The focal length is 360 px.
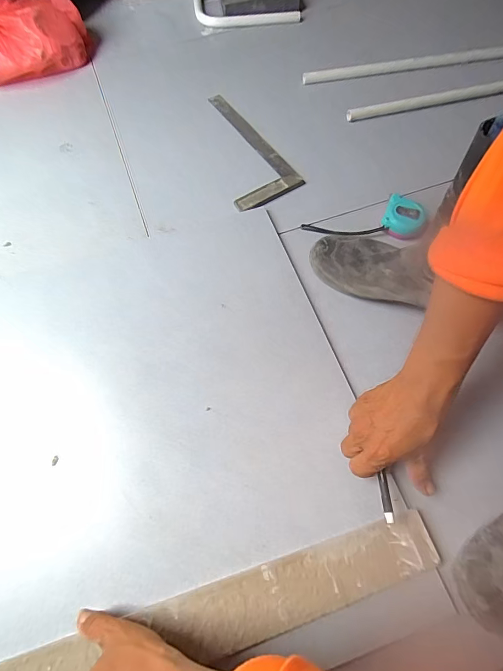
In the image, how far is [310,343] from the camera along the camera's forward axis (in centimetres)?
53.2

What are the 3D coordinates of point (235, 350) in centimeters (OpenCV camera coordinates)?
(-2.5, 2.2, 52.6)

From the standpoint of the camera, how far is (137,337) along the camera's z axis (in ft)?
1.716

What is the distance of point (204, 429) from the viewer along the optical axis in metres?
0.478

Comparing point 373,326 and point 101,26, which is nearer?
point 373,326

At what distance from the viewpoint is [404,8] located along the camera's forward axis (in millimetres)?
962

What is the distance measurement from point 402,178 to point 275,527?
0.675 m

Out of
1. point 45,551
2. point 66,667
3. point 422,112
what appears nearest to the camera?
point 66,667

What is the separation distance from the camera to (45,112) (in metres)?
0.712

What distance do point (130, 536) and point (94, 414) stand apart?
15.6 centimetres

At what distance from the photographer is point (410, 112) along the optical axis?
73.6 cm

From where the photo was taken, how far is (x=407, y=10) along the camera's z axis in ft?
3.173

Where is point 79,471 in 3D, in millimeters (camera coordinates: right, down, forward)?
(-218, 172, 452)

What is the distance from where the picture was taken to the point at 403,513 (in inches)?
17.65

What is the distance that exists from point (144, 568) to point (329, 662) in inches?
8.57

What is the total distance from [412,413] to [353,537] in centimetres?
16.7

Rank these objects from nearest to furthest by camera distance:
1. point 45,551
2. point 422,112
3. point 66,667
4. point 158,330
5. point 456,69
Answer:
1. point 66,667
2. point 45,551
3. point 158,330
4. point 422,112
5. point 456,69

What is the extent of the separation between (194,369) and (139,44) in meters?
0.843

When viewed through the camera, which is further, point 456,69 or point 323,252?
point 456,69

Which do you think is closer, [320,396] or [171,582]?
[171,582]

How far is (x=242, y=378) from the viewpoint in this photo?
1.667ft

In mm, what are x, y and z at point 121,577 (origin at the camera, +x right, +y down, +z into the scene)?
(-150, 276, 415)

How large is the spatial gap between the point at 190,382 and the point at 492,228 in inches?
14.77
